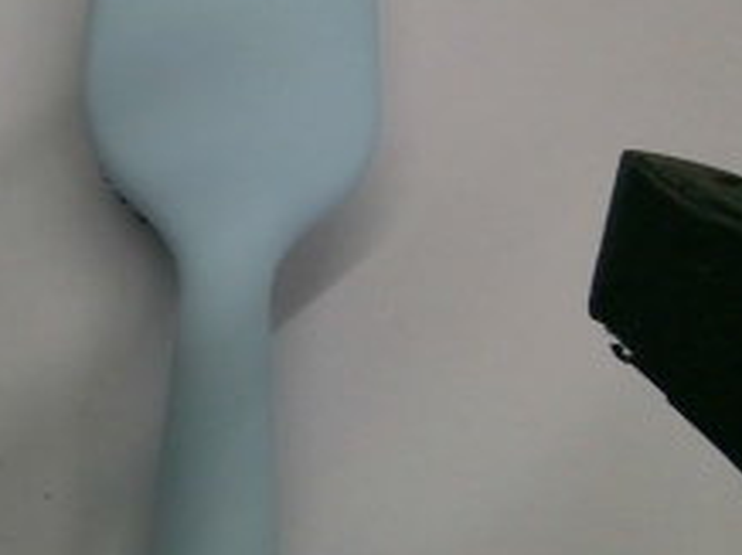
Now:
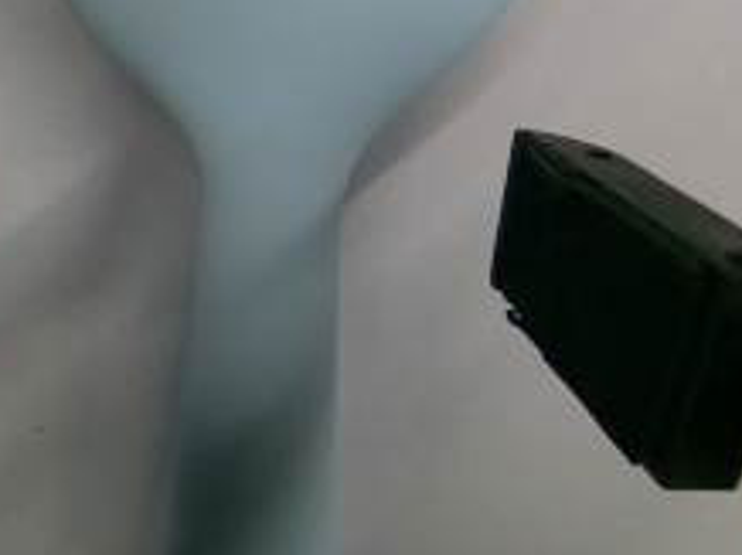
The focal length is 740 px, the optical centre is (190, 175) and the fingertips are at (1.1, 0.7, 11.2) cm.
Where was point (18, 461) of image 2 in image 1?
[22, 529]
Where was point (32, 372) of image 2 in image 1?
[44, 453]
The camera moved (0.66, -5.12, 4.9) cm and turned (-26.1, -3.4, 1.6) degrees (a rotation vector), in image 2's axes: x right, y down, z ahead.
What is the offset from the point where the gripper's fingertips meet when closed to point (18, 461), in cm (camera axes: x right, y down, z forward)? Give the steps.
Same point in image 1: (22, 529)
Lens distortion: small
Corrected for the turn = (22, 529) rotated by (26.1, 3.4, -1.6) degrees = (87, 170)
Shift in y = 170 − 461 = -291 px
Pixels from centre = 170 − 175 = -5 px
Depth = (focal length × move down − pixels from centre × move ahead) ÷ shift = (740 × (-5.12) − (-5) × 4.9) ÷ (-291) = (-3788.8 − (-24.5)) ÷ (-291) = -3764.3 ÷ (-291) = 12.9 cm
Right of the camera = (x − centre x) × depth ÷ focal length = (18 − 190) × 12.9 ÷ 740 = -3.0 cm
Down from the camera = (y − centre y) × depth ÷ focal length = (461 − 175) × 12.9 ÷ 740 = 5.0 cm
From the fingertips = (right, down, depth) − fingertips = (-3.0, 5.0, 12.9) − (1.1, 0.7, 11.2) = (-4.1, 4.3, 1.7) cm
Between the fingers? no
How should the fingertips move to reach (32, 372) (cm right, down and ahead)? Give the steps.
Same point in image 1: (44, 453)
Lens distortion: small
Corrected for the turn = (44, 453) rotated by (26.1, 3.4, -1.6) degrees = (100, 106)
Shift in y = 106 − 372 = -266 px
Pixels from centre = 106 − 175 = -69 px
Depth = (focal length × move down − pixels from centre × move ahead) ÷ shift = (740 × (-5.12) − (-69) × 4.9) ÷ (-266) = (-3788.8 − (-338.1)) ÷ (-266) = -3450.7 ÷ (-266) = 13.0 cm
Right of the camera = (x − centre x) × depth ÷ focal length = (32 − 190) × 13.0 ÷ 740 = -2.8 cm
Down from the camera = (y − centre y) × depth ÷ focal length = (372 − 175) × 13.0 ÷ 740 = 3.5 cm
From the fingertips = (right, down, depth) − fingertips = (-2.8, 3.5, 13.0) − (1.1, 0.7, 11.2) = (-3.9, 2.8, 1.8) cm
Between the fingers? no
